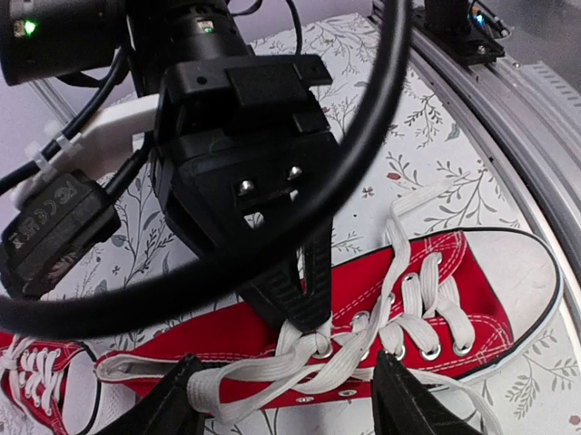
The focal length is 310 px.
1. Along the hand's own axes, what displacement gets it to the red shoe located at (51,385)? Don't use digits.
Left seven inches; down four inches; forward one inch
